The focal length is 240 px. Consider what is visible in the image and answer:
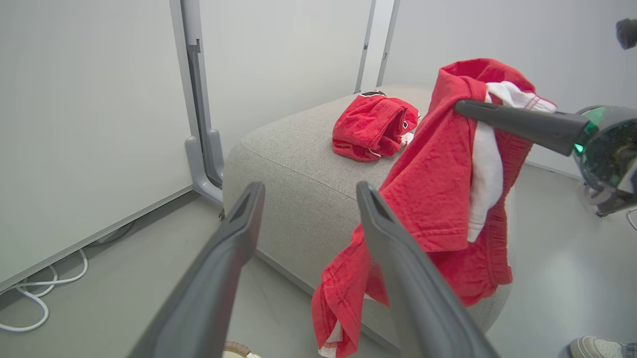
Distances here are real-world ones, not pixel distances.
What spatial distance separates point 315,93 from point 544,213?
110.1cm

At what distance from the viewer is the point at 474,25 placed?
109.0 cm

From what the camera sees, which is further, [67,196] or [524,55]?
[524,55]

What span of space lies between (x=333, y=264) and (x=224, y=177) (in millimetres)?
375

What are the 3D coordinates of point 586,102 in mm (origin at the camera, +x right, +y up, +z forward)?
(1148, 296, 979)

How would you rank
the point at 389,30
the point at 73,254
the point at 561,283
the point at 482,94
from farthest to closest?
the point at 389,30 → the point at 561,283 → the point at 73,254 → the point at 482,94

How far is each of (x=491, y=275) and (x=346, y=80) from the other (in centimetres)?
133.6

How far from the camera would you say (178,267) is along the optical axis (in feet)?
2.003

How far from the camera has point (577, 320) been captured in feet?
1.895

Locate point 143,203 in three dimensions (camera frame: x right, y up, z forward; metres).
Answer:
(-0.484, -0.089, 0.659)

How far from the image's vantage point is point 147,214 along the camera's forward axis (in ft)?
2.462

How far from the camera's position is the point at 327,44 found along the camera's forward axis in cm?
110.1

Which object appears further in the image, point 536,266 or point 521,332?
point 536,266

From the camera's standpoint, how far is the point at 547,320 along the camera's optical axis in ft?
1.885

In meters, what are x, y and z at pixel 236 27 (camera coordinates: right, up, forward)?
(-0.240, 0.421, 0.700)

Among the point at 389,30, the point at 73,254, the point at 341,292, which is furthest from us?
the point at 389,30

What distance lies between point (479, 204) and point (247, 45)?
0.788 metres

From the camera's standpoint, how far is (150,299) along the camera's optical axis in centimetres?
53.5

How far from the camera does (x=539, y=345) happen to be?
20.56 inches

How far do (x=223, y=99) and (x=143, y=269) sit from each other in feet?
1.710

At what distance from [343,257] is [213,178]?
71.7 centimetres

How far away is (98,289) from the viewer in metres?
0.537

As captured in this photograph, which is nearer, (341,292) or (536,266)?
(341,292)
